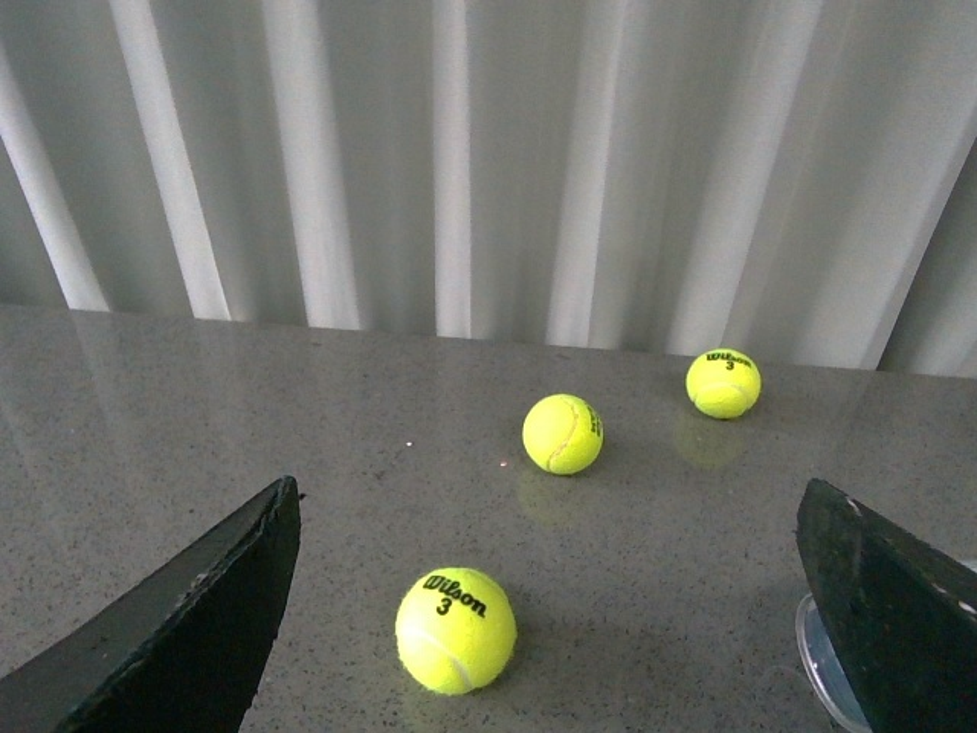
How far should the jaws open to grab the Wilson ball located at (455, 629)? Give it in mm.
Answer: 67
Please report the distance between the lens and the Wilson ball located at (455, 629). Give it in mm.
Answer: 327
